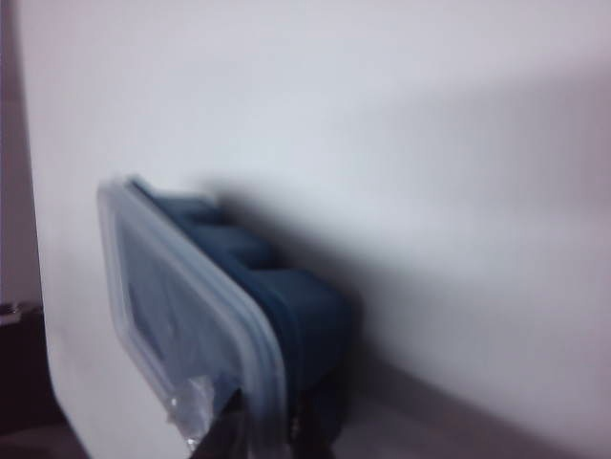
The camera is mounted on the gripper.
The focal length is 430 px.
| more distant: the point at <206, 272> or the point at <579, 263> | point at <206, 272> |
| far object the point at <328, 214> vs the point at <523, 262> | point at <328, 214> |
| the point at <183, 371> or the point at <125, 281> farther away | point at <125, 281> |
| the point at <458, 430> distance to camera (centimeters) | 9.9 |
